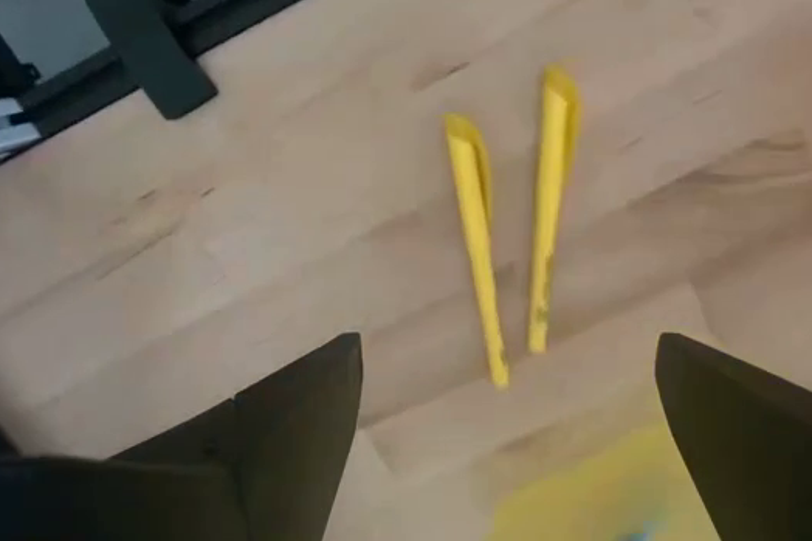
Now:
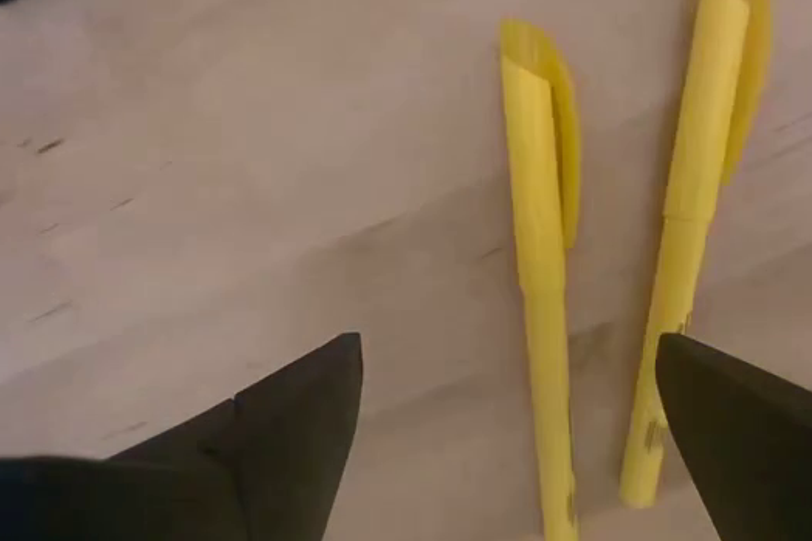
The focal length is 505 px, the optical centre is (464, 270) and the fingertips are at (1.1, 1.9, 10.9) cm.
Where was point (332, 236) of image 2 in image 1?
[366, 228]
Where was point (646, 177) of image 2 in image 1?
[528, 183]
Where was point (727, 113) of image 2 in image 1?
[560, 156]
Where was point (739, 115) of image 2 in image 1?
[567, 156]
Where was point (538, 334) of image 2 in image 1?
[478, 270]
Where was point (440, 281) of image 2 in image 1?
[425, 249]
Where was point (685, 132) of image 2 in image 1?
[542, 165]
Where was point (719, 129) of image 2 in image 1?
[557, 165]
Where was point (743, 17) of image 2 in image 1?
[564, 107]
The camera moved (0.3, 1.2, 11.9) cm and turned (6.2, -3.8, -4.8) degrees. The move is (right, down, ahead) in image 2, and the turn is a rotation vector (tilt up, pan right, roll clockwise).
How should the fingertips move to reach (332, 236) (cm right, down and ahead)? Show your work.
Match in image 1: (366, 228)
Lens distortion: small
Corrected for the turn = (366, 228) rotated by (-6.2, 3.8, 4.8) degrees = (402, 276)
Parallax in x = 402 − 332 = 70 px
Pixels from centre = 402 − 464 = -62 px
Depth = (focal length × move right − pixels from centre × move ahead) / parallax = (505 × 0.3 − (-62) × 11.9) / 70 = (151.5 − (-737.8)) / 70 = 889.3 / 70 = 12.7 cm
Right of the camera = (x − centre x) × depth / focal length = (332 − 464) × 12.7 / 505 = -3.3 cm
Down from the camera = (y − centre y) × depth / focal length = (236 − 270) × 12.7 / 505 = -0.9 cm
Offset = (right, down, depth) − fingertips = (-3.3, -0.9, 12.7) − (1.1, 1.9, 10.9) = (-4.4, -2.8, 1.8) cm
Would closing now pinch that exact spot? no
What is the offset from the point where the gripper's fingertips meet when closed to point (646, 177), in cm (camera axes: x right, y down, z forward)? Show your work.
Match in image 1: (528, 183)
Lens distortion: small
Corrected for the turn = (528, 183) rotated by (-6.2, 3.8, 4.8) degrees = (566, 245)
Parallax in x = 566 − 646 = -80 px
Pixels from centre = 566 − 464 = 102 px
Depth = (focal length × move right − pixels from centre × move ahead) / parallax = (505 × 0.3 − 102 × 11.9) / (-80) = (151.5 − 1213.8) / (-80) = -1062.3 / (-80) = 13.3 cm
Right of the camera = (x − centre x) × depth / focal length = (646 − 464) × 13.3 / 505 = 4.8 cm
Down from the camera = (y − centre y) × depth / focal length = (177 − 270) × 13.3 / 505 = -2.4 cm
Offset = (right, down, depth) − fingertips = (4.8, -2.4, 13.3) − (1.1, 1.9, 10.9) = (3.7, -4.3, 2.4) cm
Would closing now pinch that exact spot? no
